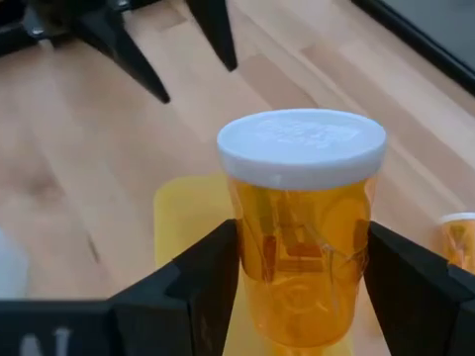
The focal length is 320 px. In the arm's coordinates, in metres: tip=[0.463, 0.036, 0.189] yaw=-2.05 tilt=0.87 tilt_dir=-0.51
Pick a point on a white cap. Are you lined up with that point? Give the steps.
White cap: pixel (301, 138)
Where the gripper would land if lowered straight down: (302, 232)
Error right in the image ≈ -0.003 m
Error up in the image ≈ 0.017 m
Image right, in the arm's axes = (cos(yaw), sin(yaw)) = (cos(-2.05), sin(-2.05)) = (-0.461, -0.887)
Image up, in the arm's axes = (-sin(yaw), cos(yaw)) = (0.887, -0.461)
Move = error right × image right + error up × image up = -0.003 × (-0.461, -0.887) + 0.017 × (0.887, -0.461) = (0.016, -0.005) m
Target = tip + move = (0.463, 0.036) + (0.016, -0.005) = (0.479, 0.031) m
Length of the move = √(0.016² + (-0.005)²) = 0.017 m
Lined up (within 0.02 m)? 0.017 < 0.02, so yes
